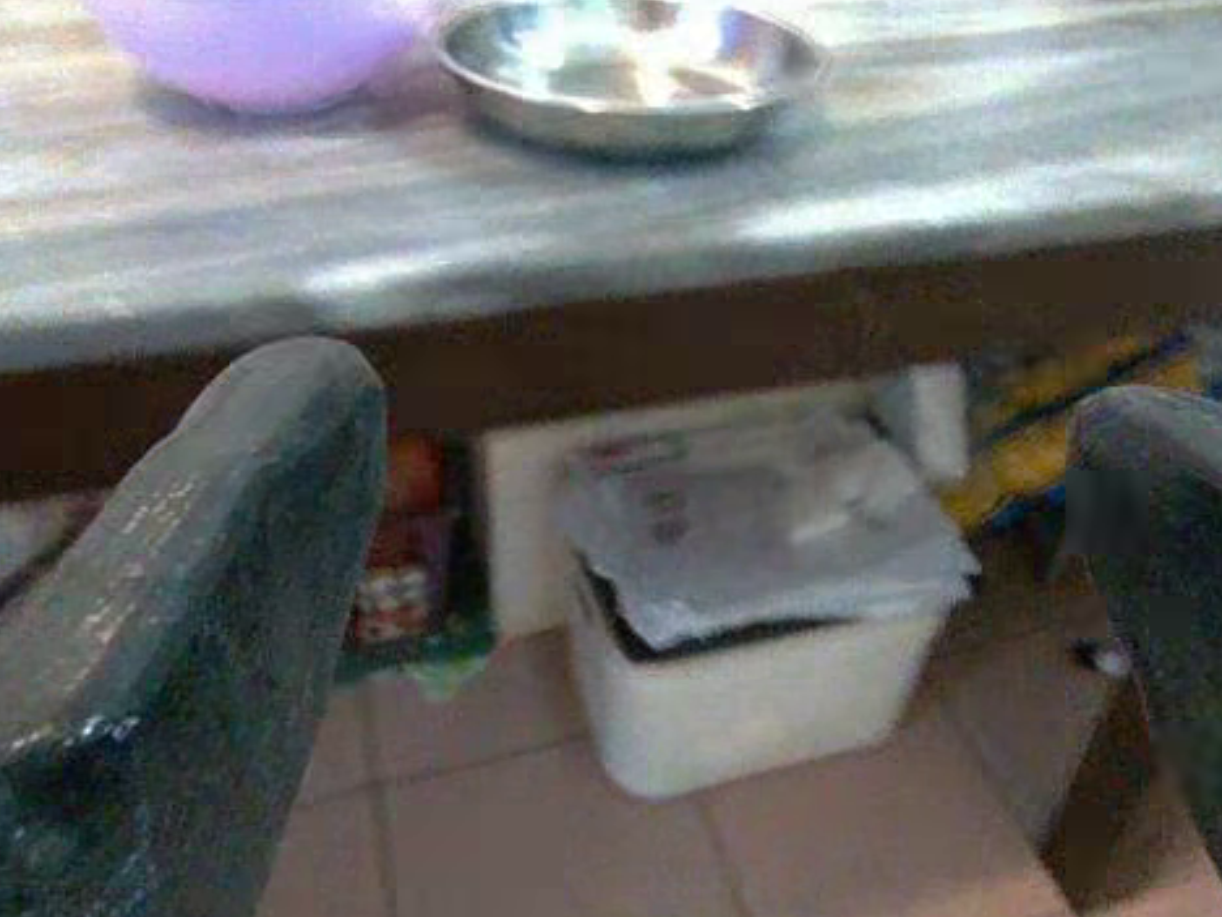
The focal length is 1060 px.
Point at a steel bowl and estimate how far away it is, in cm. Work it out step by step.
Position in the image: (599, 71)
Endpoints: (453, 74), (818, 74)
Size in the image = 818 − 453 = 365 px
True size ≈ 14.8 cm
Distance = focal length × true size ÷ size in the image = 1060 × 14.8 ÷ 365 = 43.0 cm
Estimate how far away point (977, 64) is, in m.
0.531
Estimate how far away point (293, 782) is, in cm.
8.2
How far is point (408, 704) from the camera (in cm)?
104.0
